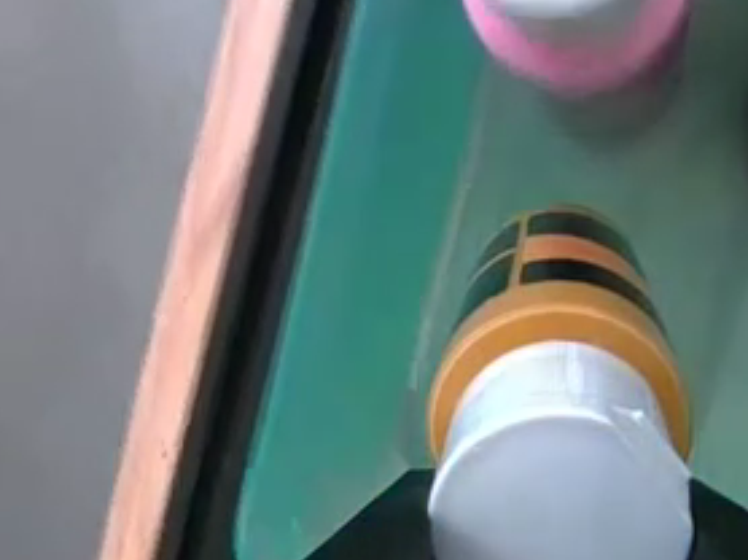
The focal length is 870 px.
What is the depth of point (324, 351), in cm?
17.7
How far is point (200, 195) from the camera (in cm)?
21.9
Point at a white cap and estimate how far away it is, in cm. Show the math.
Pixel: (561, 483)
Edges: (434, 488), (687, 488)
Size in pixels = 687 - 434 = 253 px
Real size ≈ 2.6 cm
Distance = focal length * real size / size in pixels = 870 * 2.6 / 253 = 8.9 cm
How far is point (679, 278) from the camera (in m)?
0.20
